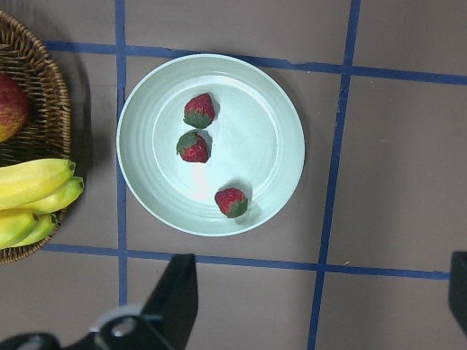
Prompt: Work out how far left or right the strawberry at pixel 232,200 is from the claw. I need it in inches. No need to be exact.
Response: About 3 inches left.

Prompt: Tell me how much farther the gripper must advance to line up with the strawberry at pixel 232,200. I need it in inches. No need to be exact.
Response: Still 11 inches.

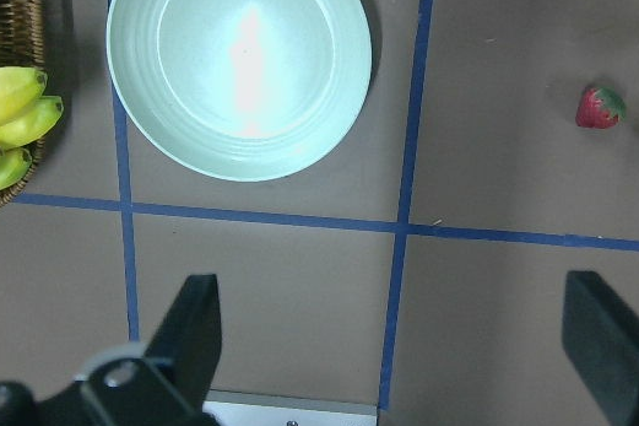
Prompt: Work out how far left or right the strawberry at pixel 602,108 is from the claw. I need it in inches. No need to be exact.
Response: About 7 inches right.

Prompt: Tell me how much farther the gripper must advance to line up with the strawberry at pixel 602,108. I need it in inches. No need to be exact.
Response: Still 10 inches.

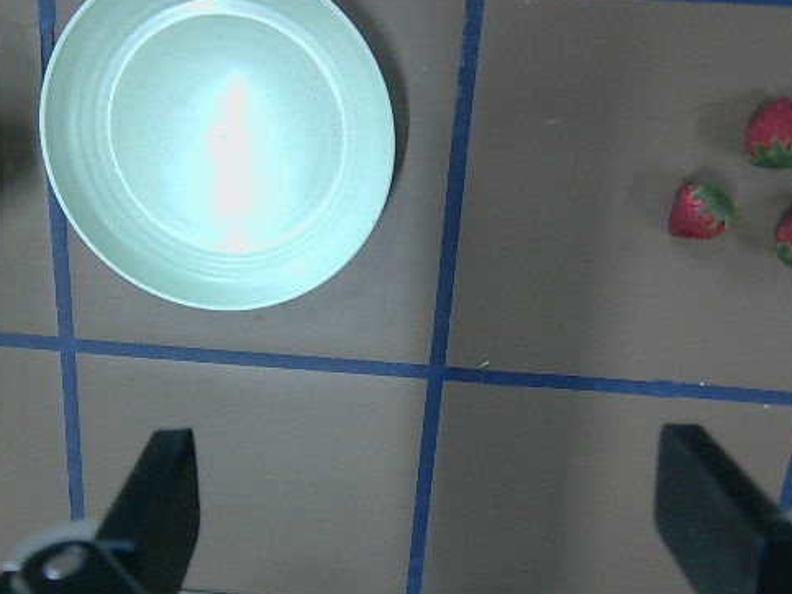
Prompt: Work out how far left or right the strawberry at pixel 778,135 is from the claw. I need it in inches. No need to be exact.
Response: About 8 inches right.

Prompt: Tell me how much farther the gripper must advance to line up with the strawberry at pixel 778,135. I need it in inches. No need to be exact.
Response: Still 10 inches.

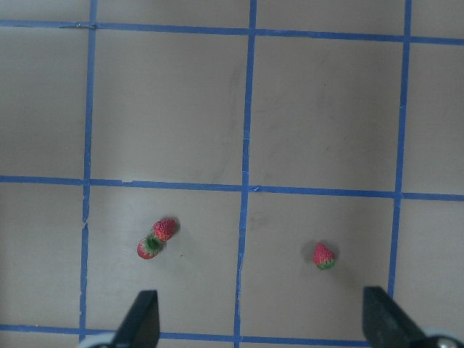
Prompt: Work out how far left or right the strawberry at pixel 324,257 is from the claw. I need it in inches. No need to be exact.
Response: About 5 inches right.

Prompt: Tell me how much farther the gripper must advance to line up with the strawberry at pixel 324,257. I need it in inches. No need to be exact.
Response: Still 13 inches.

